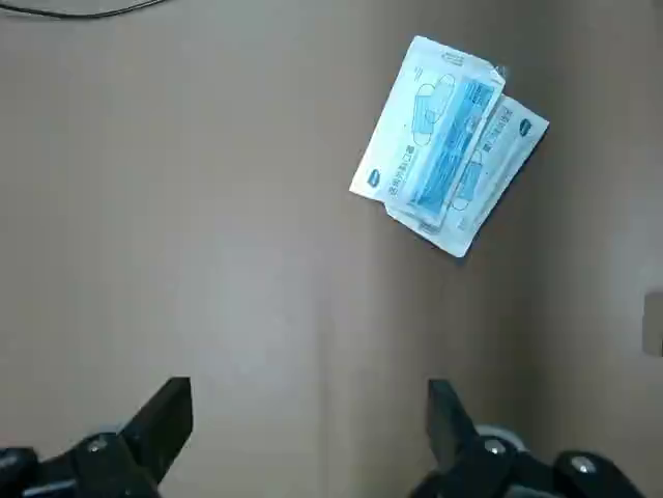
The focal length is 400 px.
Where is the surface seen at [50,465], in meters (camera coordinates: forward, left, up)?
(0.098, 0.070, -0.052)

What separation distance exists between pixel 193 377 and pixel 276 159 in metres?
0.375

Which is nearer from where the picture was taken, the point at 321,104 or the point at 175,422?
the point at 175,422

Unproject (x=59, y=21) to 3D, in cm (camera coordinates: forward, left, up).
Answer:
(58.9, 40.4, 34.4)

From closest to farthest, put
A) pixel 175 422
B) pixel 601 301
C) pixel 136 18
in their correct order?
pixel 175 422 < pixel 136 18 < pixel 601 301

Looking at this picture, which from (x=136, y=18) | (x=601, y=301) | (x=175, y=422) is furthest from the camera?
(x=601, y=301)

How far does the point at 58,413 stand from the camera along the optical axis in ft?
2.164

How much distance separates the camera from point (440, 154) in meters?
0.594

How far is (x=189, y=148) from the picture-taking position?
61.1cm

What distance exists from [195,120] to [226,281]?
0.821 feet

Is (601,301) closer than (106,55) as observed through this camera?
No

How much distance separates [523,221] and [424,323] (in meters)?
0.223

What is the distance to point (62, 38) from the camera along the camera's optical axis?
0.591 m

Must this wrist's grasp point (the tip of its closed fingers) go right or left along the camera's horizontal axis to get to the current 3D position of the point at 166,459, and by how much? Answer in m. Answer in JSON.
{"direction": "left", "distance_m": 0.042}

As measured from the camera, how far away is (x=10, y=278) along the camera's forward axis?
63.3 centimetres

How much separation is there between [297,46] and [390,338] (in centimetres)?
47.1

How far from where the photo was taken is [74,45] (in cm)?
59.3

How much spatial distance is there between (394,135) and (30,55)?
554 millimetres

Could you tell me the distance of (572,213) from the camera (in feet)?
2.052

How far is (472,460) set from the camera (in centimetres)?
9.2

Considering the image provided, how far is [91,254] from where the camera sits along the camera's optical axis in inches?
24.76

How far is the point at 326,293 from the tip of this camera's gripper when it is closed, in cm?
48.3

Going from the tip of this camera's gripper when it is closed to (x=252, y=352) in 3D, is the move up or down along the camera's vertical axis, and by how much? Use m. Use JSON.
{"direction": "down", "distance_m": 0.107}

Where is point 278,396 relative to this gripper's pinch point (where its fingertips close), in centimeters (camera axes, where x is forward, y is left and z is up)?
(50.3, 8.2, -18.2)

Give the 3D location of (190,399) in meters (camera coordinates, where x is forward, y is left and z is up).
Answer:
(0.143, 0.051, -0.052)

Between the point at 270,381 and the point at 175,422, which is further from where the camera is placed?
the point at 270,381

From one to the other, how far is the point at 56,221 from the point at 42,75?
0.717ft
